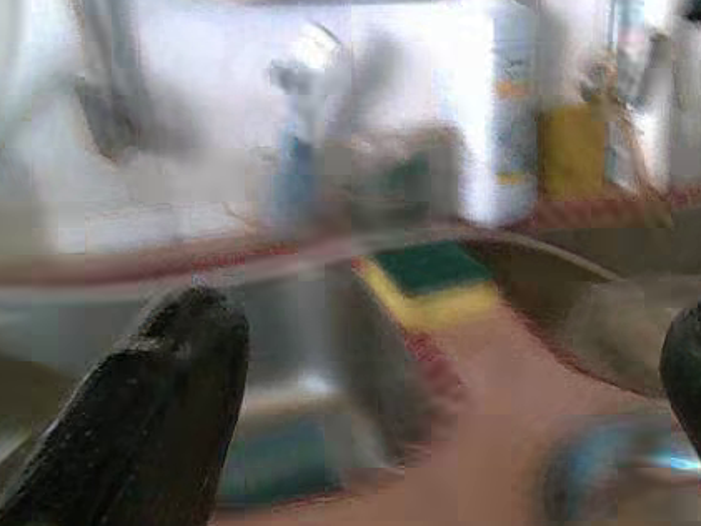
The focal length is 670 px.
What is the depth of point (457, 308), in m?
0.453
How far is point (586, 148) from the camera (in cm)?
68.6
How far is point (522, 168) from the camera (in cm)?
61.6
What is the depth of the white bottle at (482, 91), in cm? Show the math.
True size ~ 7.4 cm
Endpoints: (450, 91), (533, 91)
Size in the image = 533 - 450 = 83 px
Distance from the camera = focal length * true size / size in the image = 670 * 7.4 / 83 = 59.7 cm
